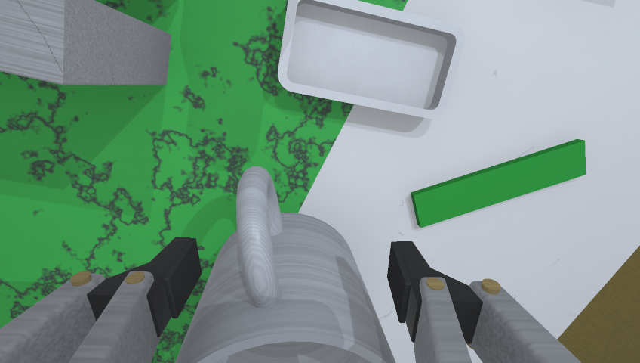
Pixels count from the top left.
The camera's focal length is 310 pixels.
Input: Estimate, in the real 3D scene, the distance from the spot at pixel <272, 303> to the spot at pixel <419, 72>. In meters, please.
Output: 0.120
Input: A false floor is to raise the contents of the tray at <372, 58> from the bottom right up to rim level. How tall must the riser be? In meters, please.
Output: 0.008
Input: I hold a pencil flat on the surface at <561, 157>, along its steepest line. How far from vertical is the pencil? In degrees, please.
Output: 90
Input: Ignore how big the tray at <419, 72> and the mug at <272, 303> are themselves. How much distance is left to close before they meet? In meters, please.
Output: 0.037
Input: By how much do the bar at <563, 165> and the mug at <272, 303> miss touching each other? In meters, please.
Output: 0.040
